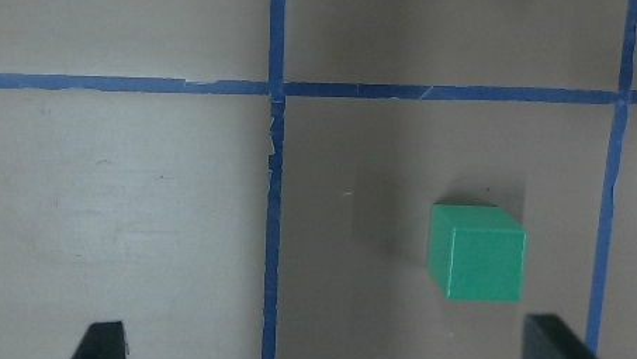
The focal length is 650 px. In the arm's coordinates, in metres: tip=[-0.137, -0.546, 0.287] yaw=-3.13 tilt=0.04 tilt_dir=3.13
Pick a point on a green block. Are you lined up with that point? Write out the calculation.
Green block: pixel (478, 244)
Going straight down, the gripper lands at: (274, 132)
Gap right in the picture: about 0.128 m
Gap up in the picture: about -0.068 m
Picture right, in the arm's axes = (cos(yaw), sin(yaw)) = (cos(-3.13), sin(-3.13)) = (-1.000, -0.012)
Picture up, in the arm's axes = (-sin(yaw), cos(yaw)) = (0.012, -1.000)
Move = gap right * picture right + gap up * picture up = 0.128 * (-1.000, -0.012) + (-0.068) * (0.012, -1.000) = (-0.129, 0.066) m
Target = tip + move = (-0.137, -0.546) + (-0.129, 0.066) = (-0.266, -0.480) m
Distance to move = sqrt((-0.129)^2 + 0.066^2) = 0.145 m
Lined up (within 0.02 m)? 0.145 >= 0.02, so no
